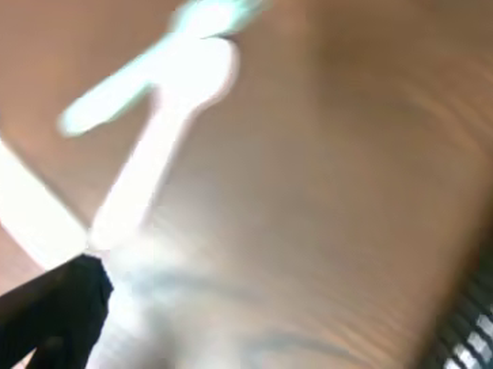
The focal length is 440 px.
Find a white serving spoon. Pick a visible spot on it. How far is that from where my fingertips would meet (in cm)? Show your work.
Where the fingertips would meet: at (304, 281), depth: about 9.5 cm
White serving spoon: at (194, 68), depth: about 32.8 cm
Forward = object depth - fingertip depth = 32.8 - 9.5 = 23.3 cm
Right of the fingertips: about -8.4 cm
Down from the fingertips: about -7.6 cm
Distance = sqrt(forward^2 + right^2 + down^2) = sqrt(23.3^2 + (-8.4)^2 + (-7.6)^2) = 25.9 cm
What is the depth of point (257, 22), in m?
0.334
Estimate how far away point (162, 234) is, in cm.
32.3
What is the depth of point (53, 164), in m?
0.318
